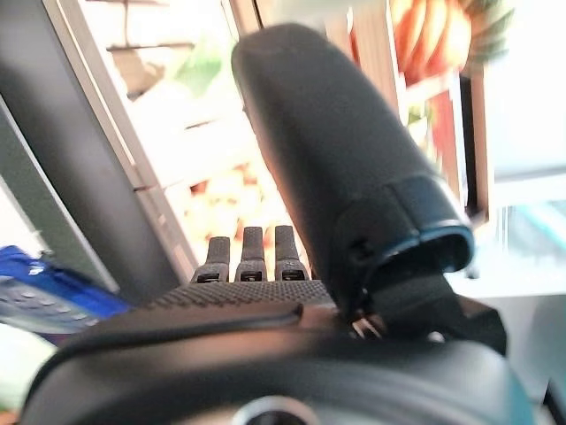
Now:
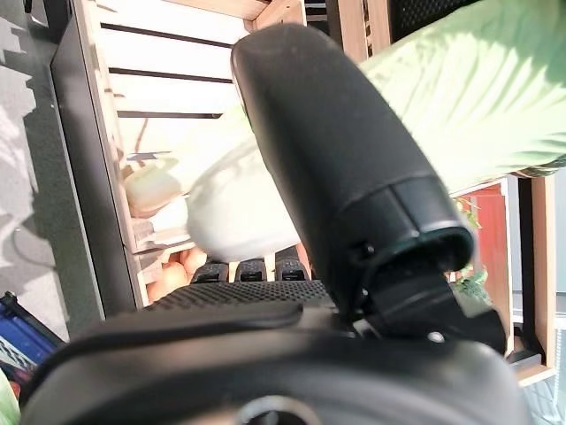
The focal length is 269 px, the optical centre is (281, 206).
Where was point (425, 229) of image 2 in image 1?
on the gripper
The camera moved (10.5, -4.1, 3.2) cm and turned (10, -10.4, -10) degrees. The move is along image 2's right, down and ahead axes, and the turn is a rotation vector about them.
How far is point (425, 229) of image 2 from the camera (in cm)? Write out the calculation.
Same point in image 1: it moves with the camera, so can't triangulate
Depth by eye ≈ 5.0 cm
